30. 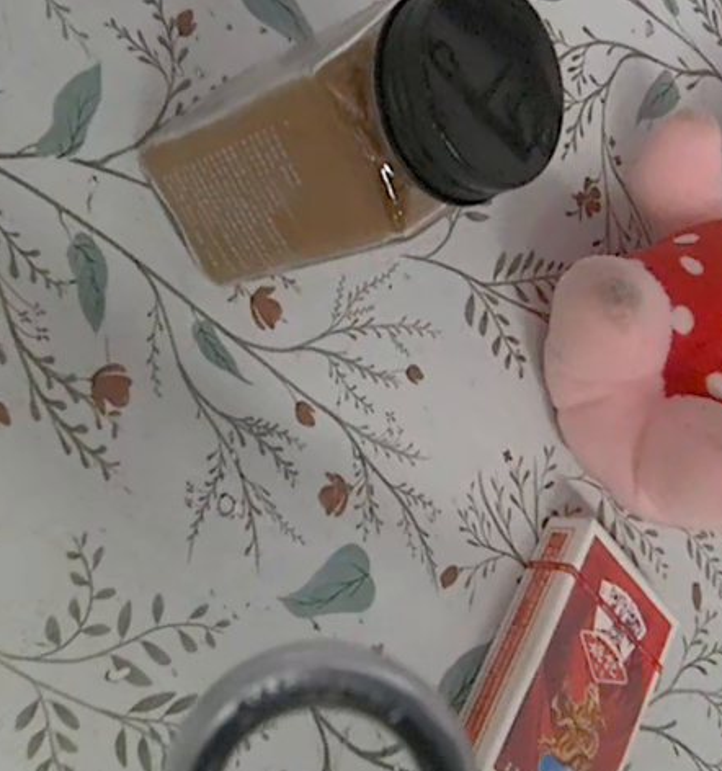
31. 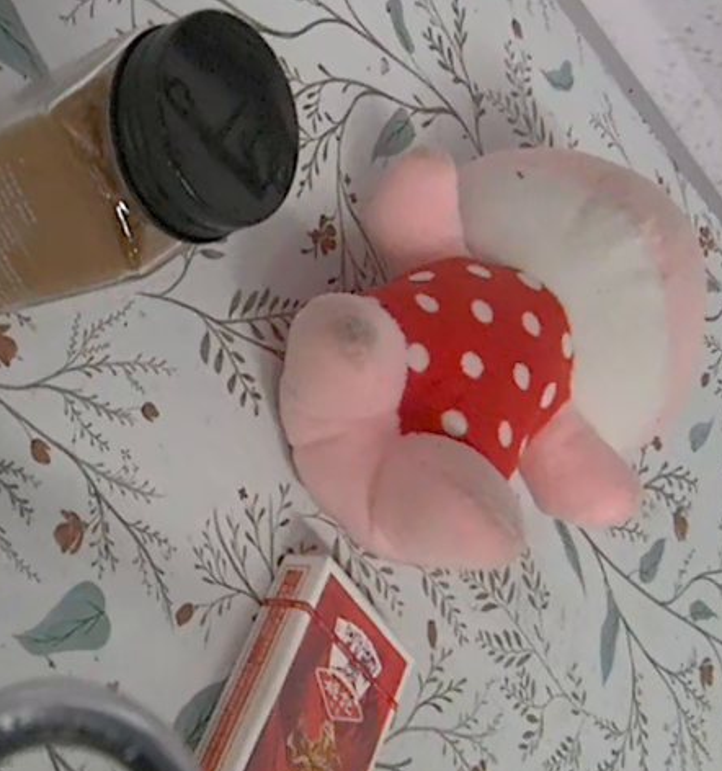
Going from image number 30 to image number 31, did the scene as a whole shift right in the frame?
no
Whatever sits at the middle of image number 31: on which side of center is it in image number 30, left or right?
right
